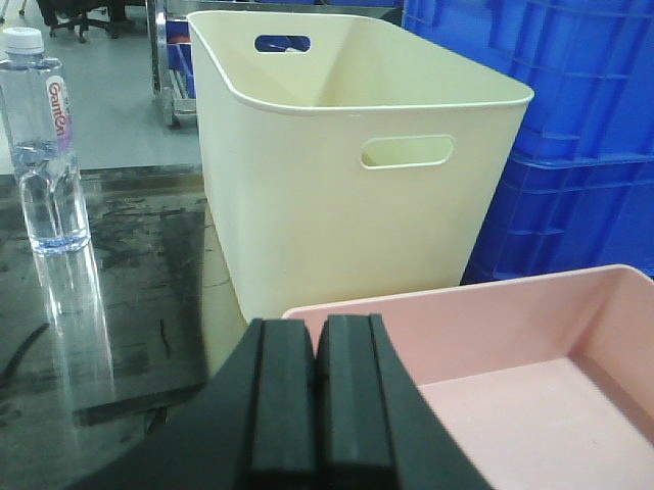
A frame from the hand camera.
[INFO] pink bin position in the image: (x=531, y=338)
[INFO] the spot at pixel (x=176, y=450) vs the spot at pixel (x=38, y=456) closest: spot at pixel (x=176, y=450)
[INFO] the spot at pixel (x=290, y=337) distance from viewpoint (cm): 9.9
